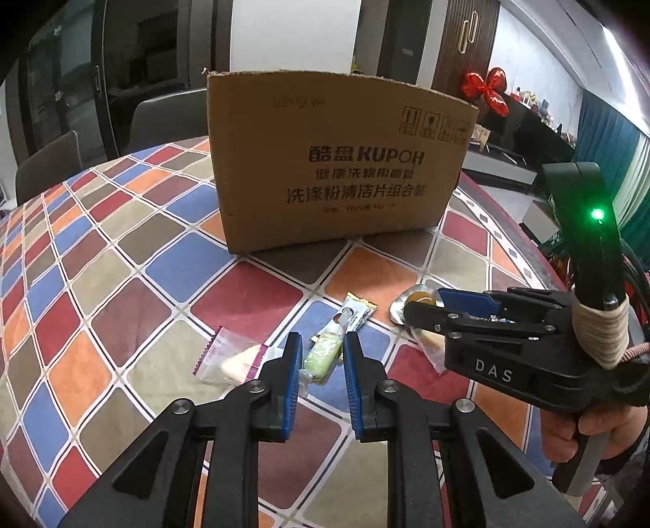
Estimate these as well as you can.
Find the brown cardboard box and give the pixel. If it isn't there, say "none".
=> column 337, row 163
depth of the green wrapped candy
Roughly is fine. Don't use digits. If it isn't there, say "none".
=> eleven centimetres
